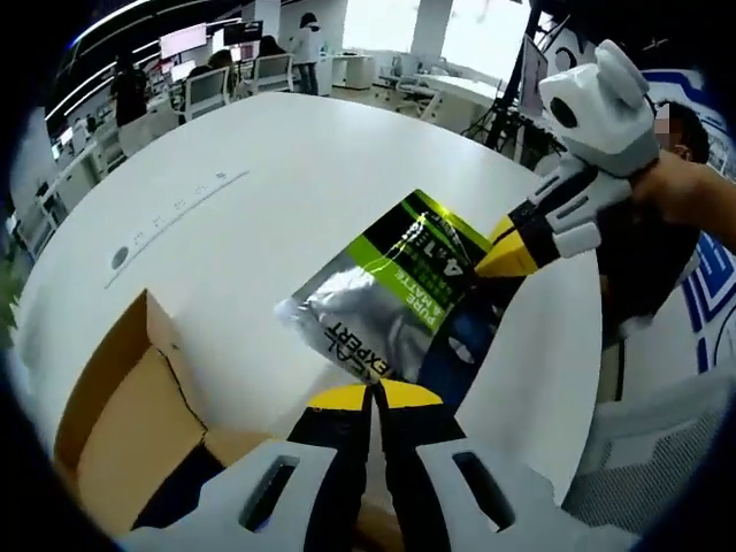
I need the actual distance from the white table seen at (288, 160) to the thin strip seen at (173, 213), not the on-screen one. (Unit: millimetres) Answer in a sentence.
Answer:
A straight line from the white table seen at (288, 160) to the thin strip seen at (173, 213) would be 202 millimetres long.
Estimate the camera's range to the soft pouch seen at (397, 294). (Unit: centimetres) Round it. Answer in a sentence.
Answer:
From the lens, the soft pouch seen at (397, 294) is about 14 centimetres away.
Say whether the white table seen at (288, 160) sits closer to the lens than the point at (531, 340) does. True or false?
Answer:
False.
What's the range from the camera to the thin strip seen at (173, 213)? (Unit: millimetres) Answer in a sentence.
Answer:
The estimated depth of the thin strip seen at (173, 213) from the camera is 254 millimetres.
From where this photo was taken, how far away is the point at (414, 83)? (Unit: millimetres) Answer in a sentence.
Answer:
From the viewpoint of this photo, the point at (414, 83) is 2782 millimetres away.
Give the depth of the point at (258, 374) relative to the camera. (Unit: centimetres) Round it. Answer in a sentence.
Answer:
The estimated depth of the point at (258, 374) from the camera is 16 centimetres.
